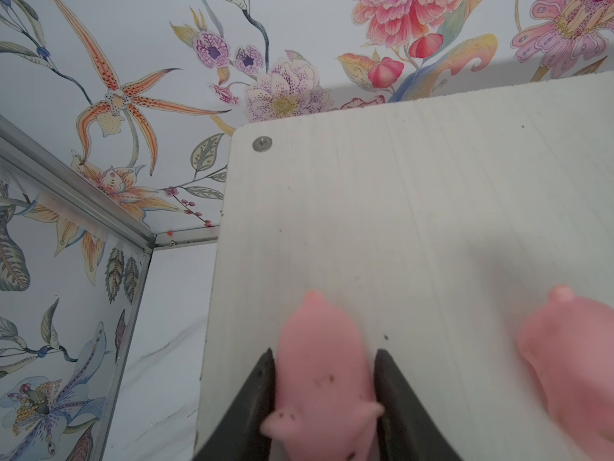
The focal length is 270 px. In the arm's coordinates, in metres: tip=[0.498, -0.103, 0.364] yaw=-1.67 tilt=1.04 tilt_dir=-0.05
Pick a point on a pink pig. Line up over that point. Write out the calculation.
Pink pig: pixel (328, 411)
Going straight down, the gripper lands at: (326, 366)
Error right in the picture ~ 0.002 m
Error up in the picture ~ -0.011 m
Picture right, in the arm's axes = (cos(yaw), sin(yaw)) = (cos(-1.67), sin(-1.67)) = (-0.099, -0.995)
Picture up, in the arm's axes = (-sin(yaw), cos(yaw)) = (0.995, -0.099)
Move = error right * picture right + error up * picture up = 0.002 * (-0.099, -0.995) + (-0.011) * (0.995, -0.099) = (-0.011, -0.001) m
Target = tip + move = (0.498, -0.103) + (-0.011, -0.001) = (0.487, -0.104) m
Length of the move = sqrt((-0.011)**2 + (-0.001)**2) = 0.011 m
Lined up to begin with (within 0.02 m)? 0.011 < 0.02, so yes
